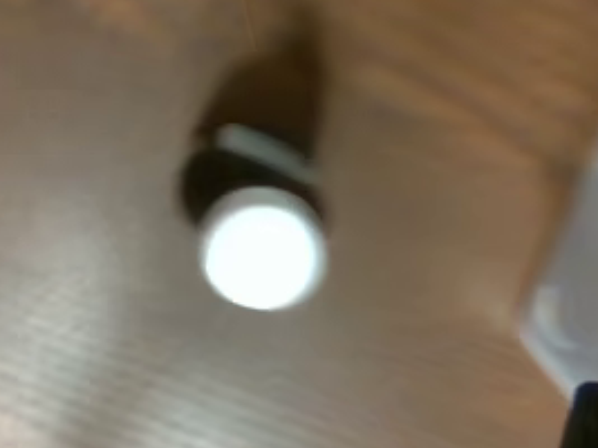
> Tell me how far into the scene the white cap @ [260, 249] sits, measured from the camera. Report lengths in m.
0.193
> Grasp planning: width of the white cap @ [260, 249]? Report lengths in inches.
1.3
